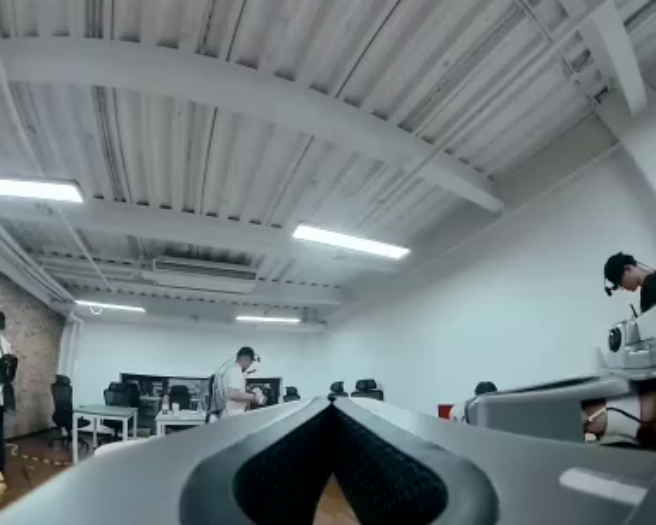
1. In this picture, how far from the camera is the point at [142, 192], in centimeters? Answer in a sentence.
In this image, the depth of the point at [142, 192] is roughly 236.9 cm.
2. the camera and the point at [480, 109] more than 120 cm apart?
yes
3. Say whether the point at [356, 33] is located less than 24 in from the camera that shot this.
no
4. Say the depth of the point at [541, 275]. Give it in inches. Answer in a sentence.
The estimated depth of the point at [541, 275] from the camera is 84.3 in.
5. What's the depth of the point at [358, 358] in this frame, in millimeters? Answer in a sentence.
In camera coordinates, the point at [358, 358] has a depth of 4713 mm.
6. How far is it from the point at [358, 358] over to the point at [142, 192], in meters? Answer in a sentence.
As the crow flies, the point at [358, 358] to the point at [142, 192] is 4.284 m.
